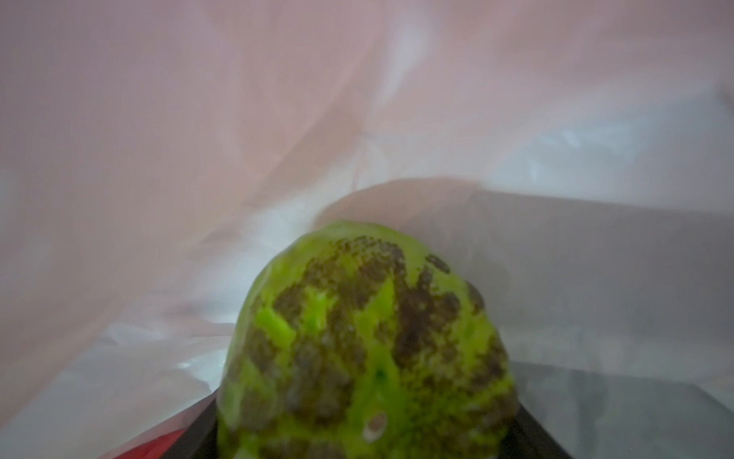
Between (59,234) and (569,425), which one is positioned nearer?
(569,425)

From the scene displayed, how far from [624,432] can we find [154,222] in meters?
0.271

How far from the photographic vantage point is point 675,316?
0.290 feet

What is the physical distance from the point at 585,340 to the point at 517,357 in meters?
0.022

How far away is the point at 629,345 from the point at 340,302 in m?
0.098

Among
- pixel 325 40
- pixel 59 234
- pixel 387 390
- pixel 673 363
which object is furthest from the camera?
pixel 59 234

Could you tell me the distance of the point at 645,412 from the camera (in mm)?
89

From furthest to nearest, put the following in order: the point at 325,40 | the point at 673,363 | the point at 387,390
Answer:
the point at 325,40, the point at 673,363, the point at 387,390

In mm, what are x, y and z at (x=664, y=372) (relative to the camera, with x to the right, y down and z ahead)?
(92, 41, 88)

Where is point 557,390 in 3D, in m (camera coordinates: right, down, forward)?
(0.066, 0.052, 0.097)

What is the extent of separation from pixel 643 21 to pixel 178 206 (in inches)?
10.08

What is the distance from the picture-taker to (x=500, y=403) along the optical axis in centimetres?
6.4

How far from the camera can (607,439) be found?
9.1 centimetres

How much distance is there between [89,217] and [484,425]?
12.02 inches

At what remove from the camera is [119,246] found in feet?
0.686

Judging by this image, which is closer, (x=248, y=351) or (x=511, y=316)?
(x=248, y=351)

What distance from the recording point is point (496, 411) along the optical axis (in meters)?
0.063

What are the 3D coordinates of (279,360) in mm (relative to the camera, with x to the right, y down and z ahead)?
(-20, 27, 60)

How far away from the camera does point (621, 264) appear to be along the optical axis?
94mm

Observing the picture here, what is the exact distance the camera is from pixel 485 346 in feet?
0.218

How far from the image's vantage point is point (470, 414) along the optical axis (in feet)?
0.201

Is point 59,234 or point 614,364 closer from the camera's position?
point 614,364

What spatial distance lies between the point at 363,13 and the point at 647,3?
118mm
